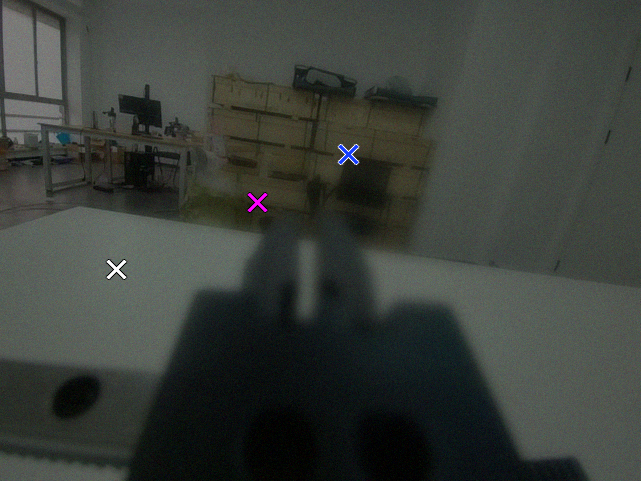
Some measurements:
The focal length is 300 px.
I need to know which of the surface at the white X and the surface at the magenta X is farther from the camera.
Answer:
The farther one is the surface at the magenta X.
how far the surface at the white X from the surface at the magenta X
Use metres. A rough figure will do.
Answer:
Close to 2.4m.
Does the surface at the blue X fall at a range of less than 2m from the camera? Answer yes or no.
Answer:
no
